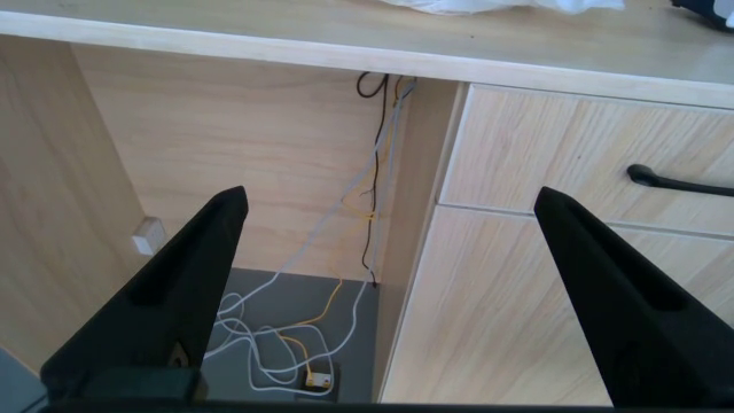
Query: Find the distance between the drawer handle at pixel 677,181 and the camera. Use m.
Result: around 0.342 m
Query: distance from camera to point 424,187? Use m.
Result: around 0.455 m
Query: How far does point 209,142 lie from the point of view of this shot? Use m.
Result: around 0.979 m
